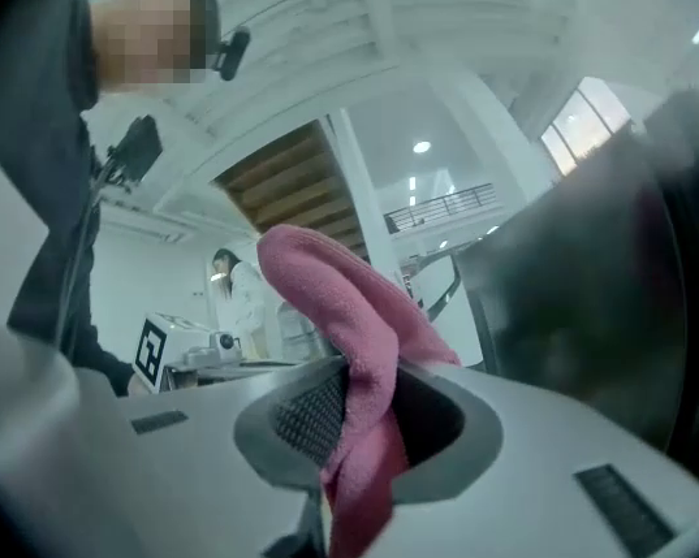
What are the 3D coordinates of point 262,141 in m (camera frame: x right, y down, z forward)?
(-0.788, -1.181, 1.412)

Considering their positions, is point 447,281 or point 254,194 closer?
point 447,281

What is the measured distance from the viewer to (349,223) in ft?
8.029

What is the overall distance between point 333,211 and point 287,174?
676mm

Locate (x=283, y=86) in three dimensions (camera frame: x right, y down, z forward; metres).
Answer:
(-0.588, -1.555, 1.144)

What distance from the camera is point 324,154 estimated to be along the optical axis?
1.806 meters

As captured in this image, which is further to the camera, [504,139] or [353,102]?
[353,102]

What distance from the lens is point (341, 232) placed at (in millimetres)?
2541

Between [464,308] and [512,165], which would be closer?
[512,165]

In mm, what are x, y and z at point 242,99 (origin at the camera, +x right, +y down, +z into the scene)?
(-931, -1456, 1146)

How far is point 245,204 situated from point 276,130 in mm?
1082

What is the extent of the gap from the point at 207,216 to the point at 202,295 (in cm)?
126.8

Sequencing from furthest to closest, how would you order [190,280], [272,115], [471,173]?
[471,173], [190,280], [272,115]

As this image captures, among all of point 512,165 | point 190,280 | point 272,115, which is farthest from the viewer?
point 190,280

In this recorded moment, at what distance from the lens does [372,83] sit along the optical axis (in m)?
1.068

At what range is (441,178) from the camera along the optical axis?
612.5 centimetres

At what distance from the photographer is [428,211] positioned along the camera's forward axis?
6.503m

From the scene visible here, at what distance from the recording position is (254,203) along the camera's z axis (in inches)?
85.22

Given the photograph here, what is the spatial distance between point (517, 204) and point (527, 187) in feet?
0.403

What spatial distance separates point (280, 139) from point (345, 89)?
2.798 feet

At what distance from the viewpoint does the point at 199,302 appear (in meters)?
2.689

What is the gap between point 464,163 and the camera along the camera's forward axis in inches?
223.19

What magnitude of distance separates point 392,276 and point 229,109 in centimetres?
193.2
